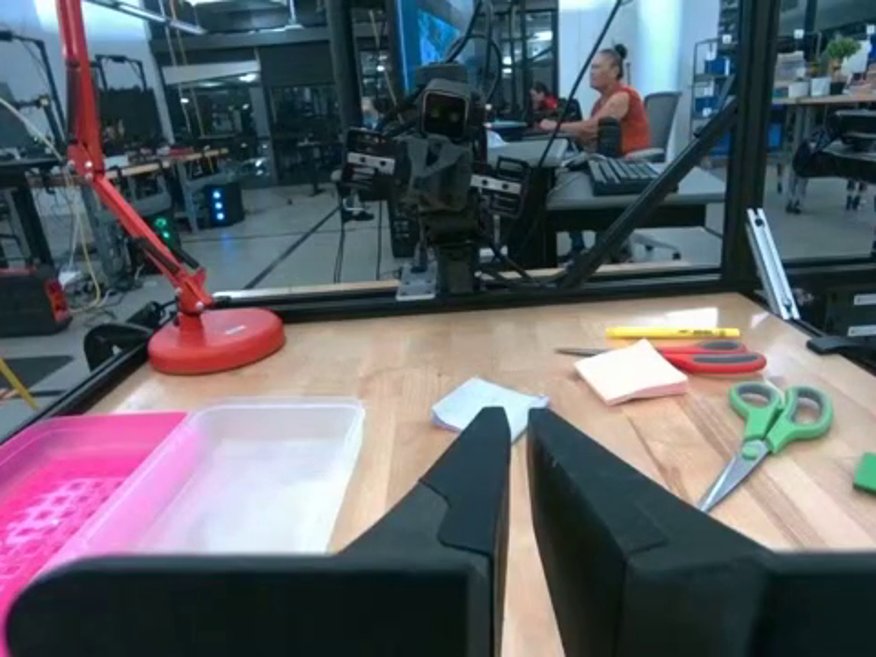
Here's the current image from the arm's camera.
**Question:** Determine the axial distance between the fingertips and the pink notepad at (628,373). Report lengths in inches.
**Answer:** Approximately 15.3 in.

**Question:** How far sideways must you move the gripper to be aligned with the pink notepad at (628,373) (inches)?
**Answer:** Right: 5.3 in.

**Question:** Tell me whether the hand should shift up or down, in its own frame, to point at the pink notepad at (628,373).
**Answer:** Down.

